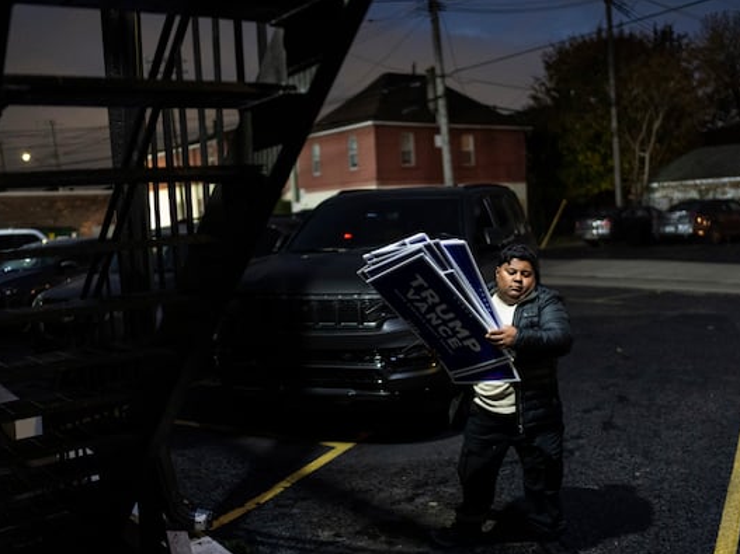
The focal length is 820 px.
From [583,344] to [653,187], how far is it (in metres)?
32.7

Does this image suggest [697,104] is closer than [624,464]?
No

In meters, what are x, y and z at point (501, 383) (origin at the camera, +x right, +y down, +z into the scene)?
(0.65, 0.52, 4.04)

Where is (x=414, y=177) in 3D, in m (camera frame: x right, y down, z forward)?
(2.18, -4.83, 39.87)

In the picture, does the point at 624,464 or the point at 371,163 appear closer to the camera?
the point at 624,464

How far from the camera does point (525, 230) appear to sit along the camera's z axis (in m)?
9.13

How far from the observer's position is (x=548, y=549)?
4164mm

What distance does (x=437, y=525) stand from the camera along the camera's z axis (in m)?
4.65

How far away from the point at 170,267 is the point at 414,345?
15.3 feet

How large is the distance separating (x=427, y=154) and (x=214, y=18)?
125 feet

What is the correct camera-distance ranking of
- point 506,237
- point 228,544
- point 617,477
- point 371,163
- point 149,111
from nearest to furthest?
point 149,111 → point 228,544 → point 617,477 → point 506,237 → point 371,163

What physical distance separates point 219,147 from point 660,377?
626 cm

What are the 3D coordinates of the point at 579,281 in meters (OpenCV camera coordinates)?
(4.67, 0.09, 18.40)

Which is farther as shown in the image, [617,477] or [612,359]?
[612,359]

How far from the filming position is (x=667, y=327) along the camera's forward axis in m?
11.1

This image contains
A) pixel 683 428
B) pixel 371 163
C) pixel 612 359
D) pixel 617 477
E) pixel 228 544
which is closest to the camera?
pixel 228 544

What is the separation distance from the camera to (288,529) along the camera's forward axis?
4655 mm

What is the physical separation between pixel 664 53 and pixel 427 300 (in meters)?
43.1

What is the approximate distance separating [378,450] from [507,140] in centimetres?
3854

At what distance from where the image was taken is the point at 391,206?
7.68 metres

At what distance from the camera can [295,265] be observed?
677cm

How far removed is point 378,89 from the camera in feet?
137

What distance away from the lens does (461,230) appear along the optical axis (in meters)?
7.25
